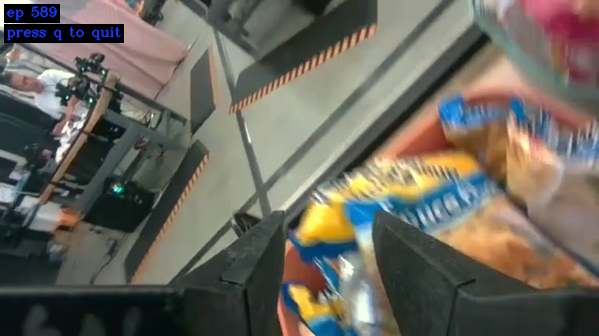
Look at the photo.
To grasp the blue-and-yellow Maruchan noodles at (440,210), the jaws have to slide right.
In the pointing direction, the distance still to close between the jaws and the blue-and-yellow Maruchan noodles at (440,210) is 23 millimeters.
